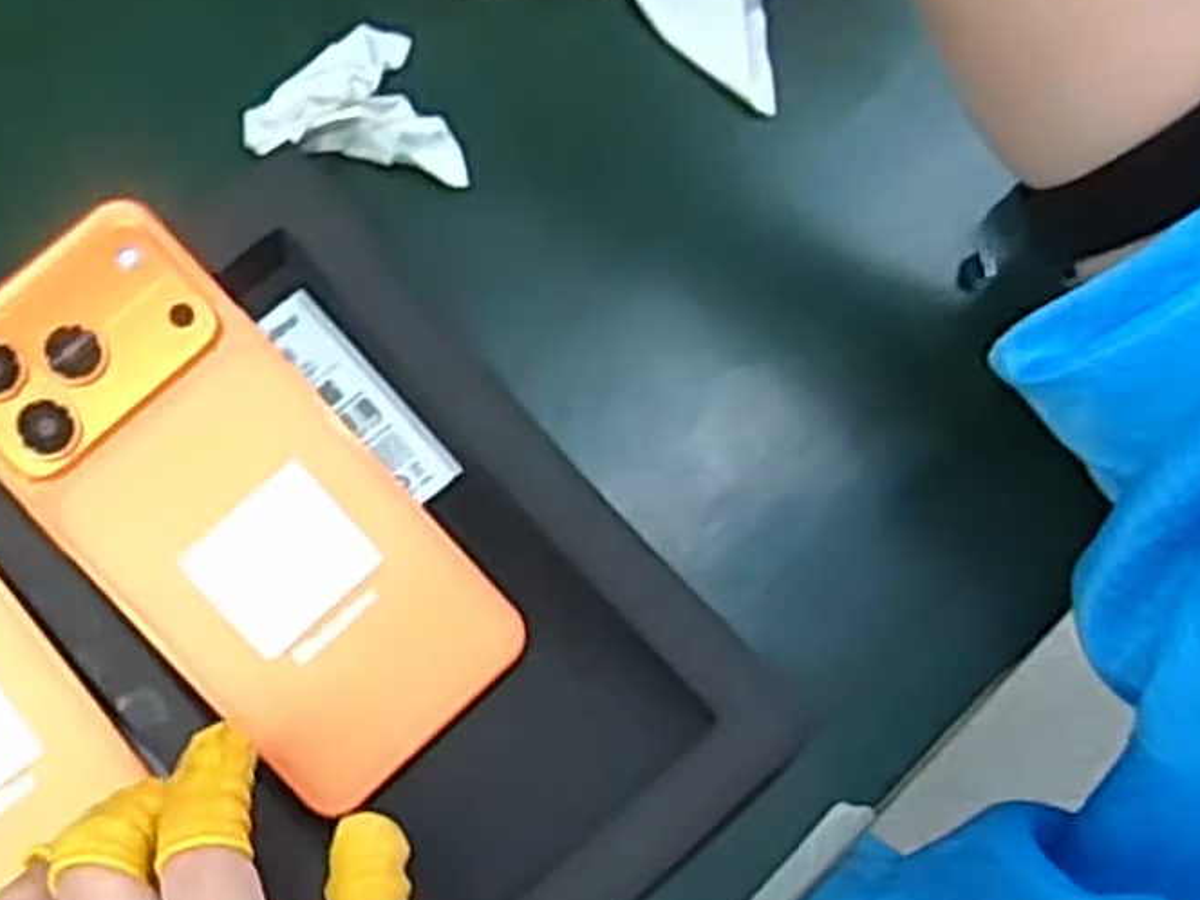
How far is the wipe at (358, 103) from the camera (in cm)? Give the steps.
Edges: (242, 119), (465, 157)
True span ≈ 6.9 cm
Span in the image = √((465 − 242)² + (157 − 119)²) = 226 px
Focal length ≈ 1290 px
Distance from the camera = focal length × true span / span in the image = 1290 × 6.9 / 226 = 39.4 cm
